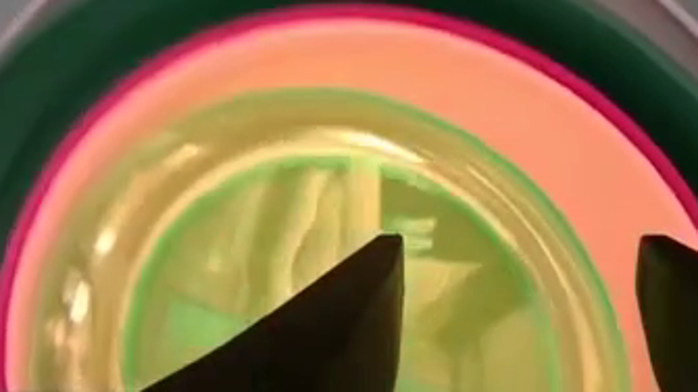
Input: What's the range from the camera to the spot at [590, 159]?
(A) 145 mm (B) 448 mm (C) 83 mm (D) 255 mm
Output: A
Input: Tell me the distance between the spot at [696, 211] and the spot at [46, 53].
(A) 156 mm (B) 46 mm (C) 288 mm (D) 84 mm
Output: A
Input: What depth does the camera see the spot at [696, 211] at?
(A) 141 mm (B) 216 mm
Output: A
Input: How far is it from the spot at [101, 157] over to the spot at [261, 301]?
(A) 52 mm (B) 33 mm
Output: A
Input: Estimate, in the real 3D scene, the distance from the spot at [53, 272] to the spot at [605, 199].
(A) 95 mm (B) 294 mm (C) 202 mm (D) 138 mm
Output: D
Input: Next: the spot at [261, 301] or the spot at [605, 199], which is closer to the camera?
(A) the spot at [261, 301] (B) the spot at [605, 199]
Output: B
